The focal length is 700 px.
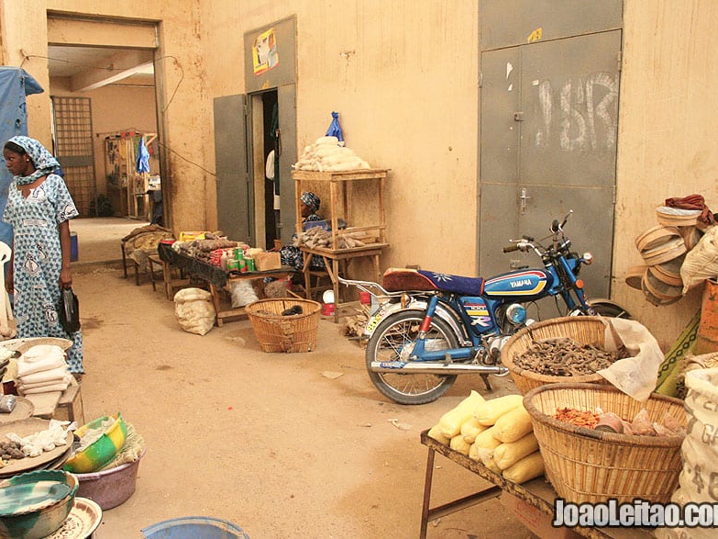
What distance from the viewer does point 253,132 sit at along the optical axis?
1043cm

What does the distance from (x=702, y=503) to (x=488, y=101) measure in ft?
15.4

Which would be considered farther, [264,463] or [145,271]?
[145,271]

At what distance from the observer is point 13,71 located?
7823 millimetres

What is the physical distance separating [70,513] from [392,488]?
1742 mm

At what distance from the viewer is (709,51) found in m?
4.67

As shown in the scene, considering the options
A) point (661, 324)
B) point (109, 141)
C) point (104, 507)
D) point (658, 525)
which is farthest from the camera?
point (109, 141)

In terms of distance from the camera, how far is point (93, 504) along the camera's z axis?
9.72 ft

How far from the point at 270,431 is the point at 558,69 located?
356cm

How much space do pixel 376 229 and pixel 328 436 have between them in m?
3.37

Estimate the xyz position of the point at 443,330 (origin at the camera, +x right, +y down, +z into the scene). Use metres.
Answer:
(0.61, 0.44, 5.11)

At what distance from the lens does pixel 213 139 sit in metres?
11.6

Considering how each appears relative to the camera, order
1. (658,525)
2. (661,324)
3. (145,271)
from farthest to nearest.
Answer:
(145,271), (661,324), (658,525)

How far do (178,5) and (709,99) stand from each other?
9125 millimetres

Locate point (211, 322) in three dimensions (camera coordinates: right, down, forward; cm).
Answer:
(-156, 56, 740)

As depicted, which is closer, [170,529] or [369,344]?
[170,529]

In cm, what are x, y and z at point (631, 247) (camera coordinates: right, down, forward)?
(202, -16, 524)

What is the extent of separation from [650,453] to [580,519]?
13.6 inches

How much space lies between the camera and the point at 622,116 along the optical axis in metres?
5.23

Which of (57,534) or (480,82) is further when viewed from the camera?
(480,82)

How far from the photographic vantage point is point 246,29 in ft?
33.3

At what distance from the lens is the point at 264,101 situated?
34.8ft

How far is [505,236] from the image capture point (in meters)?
6.22
